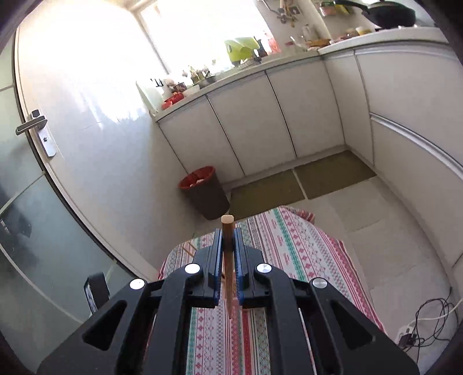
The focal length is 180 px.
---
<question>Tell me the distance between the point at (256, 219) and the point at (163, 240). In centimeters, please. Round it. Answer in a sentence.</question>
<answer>The vector from the point at (256, 219) to the point at (163, 240) has a length of 52 cm.</answer>
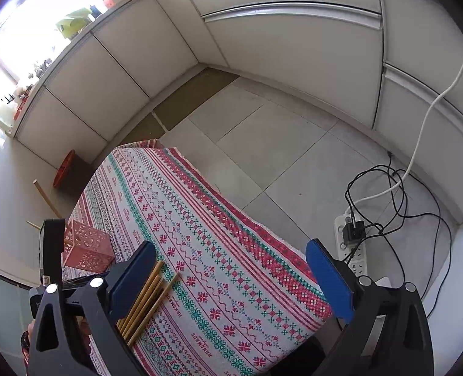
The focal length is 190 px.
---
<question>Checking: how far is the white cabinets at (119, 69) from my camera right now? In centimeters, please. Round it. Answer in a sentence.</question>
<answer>In this image, the depth of the white cabinets at (119, 69) is roughly 78 cm.</answer>
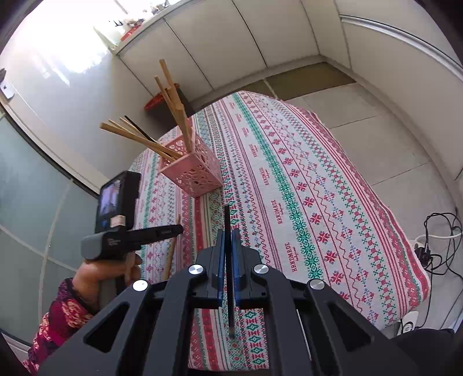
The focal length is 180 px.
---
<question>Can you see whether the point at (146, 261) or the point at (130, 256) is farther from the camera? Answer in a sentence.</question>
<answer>Of the point at (146, 261) and the point at (130, 256), the more remote from the camera is the point at (146, 261).</answer>
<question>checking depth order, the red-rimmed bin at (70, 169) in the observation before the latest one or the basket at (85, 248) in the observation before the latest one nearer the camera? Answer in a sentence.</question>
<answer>The nearer to the camera, of the red-rimmed bin at (70, 169) in the observation before the latest one and the basket at (85, 248) in the observation before the latest one, is the basket.</answer>
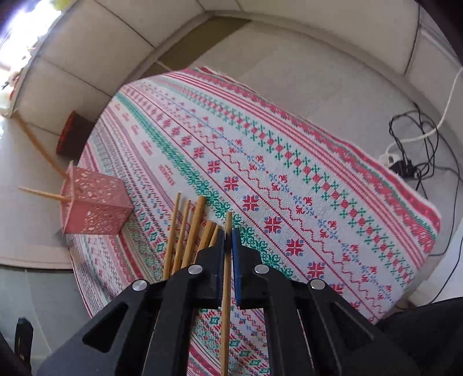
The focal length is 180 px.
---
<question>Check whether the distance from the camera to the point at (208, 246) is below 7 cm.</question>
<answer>no</answer>
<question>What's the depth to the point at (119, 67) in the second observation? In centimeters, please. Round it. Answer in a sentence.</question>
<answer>The point at (119, 67) in the second observation has a depth from the camera of 77 cm.</answer>
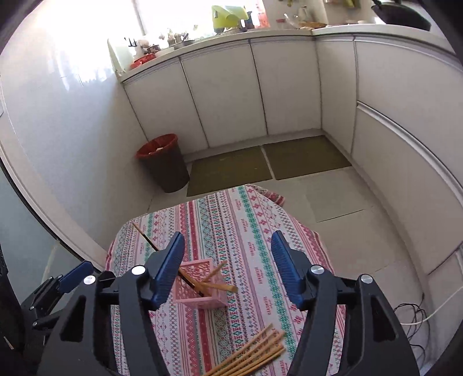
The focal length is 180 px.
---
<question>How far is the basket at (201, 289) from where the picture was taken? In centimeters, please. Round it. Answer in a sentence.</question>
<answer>Measured from the camera, the basket at (201, 289) is 29 cm away.</answer>
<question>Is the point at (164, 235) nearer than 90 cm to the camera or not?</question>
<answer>yes</answer>
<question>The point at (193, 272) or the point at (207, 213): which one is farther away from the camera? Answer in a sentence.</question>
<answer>In terms of distance to the camera, between the point at (193, 272) and the point at (207, 213) the larger belongs to the point at (207, 213).</answer>
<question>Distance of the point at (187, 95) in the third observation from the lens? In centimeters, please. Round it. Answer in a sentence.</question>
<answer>Relative to the camera, the point at (187, 95) in the third observation sits at a depth of 111 cm.</answer>
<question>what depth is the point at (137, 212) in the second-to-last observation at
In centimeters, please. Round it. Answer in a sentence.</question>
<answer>The camera sees the point at (137, 212) in the second-to-last observation at a depth of 23 cm.</answer>
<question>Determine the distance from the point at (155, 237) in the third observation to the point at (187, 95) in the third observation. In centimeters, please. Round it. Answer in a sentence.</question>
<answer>The actual distance between the point at (155, 237) in the third observation and the point at (187, 95) in the third observation is close to 119 cm.</answer>
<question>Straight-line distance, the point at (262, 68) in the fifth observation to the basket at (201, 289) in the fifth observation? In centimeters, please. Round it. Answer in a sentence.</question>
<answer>The straight-line distance between the point at (262, 68) in the fifth observation and the basket at (201, 289) in the fifth observation is 106 cm.</answer>
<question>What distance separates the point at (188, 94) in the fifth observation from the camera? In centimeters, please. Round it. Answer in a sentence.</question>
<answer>Looking through the camera, the point at (188, 94) in the fifth observation is about 93 cm away.</answer>
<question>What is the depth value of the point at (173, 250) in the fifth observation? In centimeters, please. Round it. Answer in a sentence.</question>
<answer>Along the camera's viewing axis, the point at (173, 250) in the fifth observation is 10 cm out.</answer>
